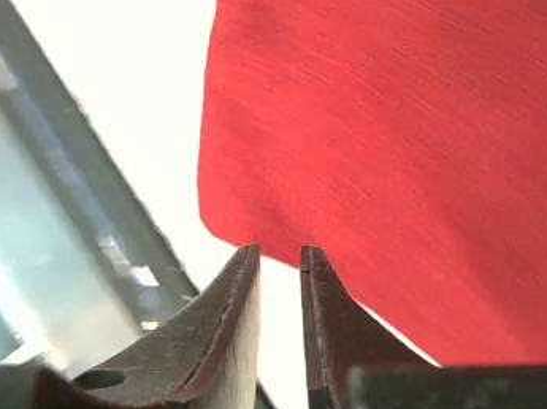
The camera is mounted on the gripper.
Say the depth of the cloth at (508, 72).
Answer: 16.7cm.
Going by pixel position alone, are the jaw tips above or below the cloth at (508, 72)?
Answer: Below.
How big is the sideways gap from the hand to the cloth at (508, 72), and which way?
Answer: 6.1cm to the right.
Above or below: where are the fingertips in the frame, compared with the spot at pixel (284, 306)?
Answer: Above.
